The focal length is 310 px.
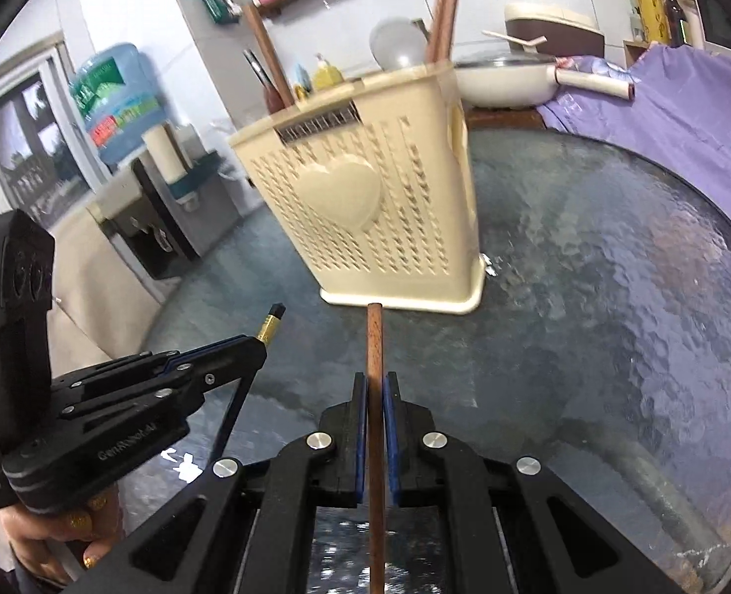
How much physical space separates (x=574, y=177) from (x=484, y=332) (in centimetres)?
25.8

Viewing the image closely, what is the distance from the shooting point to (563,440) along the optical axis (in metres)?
0.122

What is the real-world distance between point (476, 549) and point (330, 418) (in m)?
0.063

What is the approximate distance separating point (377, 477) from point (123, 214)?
41.11 inches

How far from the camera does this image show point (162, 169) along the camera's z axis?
2.114 ft

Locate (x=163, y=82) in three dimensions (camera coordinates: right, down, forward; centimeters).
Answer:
(-66.2, -69.8, 63.9)

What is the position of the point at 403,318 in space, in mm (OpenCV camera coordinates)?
(28, 16, 223)

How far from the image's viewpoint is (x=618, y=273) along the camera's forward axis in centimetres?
17.5

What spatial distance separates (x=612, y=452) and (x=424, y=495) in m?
0.123

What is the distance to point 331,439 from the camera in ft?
0.260

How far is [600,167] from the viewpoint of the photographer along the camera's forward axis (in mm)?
283

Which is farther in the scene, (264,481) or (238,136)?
(238,136)

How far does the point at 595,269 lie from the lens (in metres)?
0.187

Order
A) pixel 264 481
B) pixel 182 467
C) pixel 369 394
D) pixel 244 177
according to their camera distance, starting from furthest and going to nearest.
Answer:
pixel 244 177 > pixel 182 467 > pixel 369 394 > pixel 264 481

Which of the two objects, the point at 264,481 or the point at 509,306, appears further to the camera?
the point at 509,306

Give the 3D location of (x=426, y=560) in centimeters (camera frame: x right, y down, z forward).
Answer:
(2.8, 12.7, 10.4)

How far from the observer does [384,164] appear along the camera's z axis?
145 millimetres

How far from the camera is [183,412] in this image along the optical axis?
9.5 centimetres

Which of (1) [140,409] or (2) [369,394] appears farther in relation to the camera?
(2) [369,394]

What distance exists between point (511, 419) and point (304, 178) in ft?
0.595

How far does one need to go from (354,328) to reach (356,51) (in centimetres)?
107.8

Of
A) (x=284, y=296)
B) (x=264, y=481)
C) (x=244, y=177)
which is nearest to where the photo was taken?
(x=264, y=481)

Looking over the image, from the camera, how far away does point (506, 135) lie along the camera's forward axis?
0.431 metres
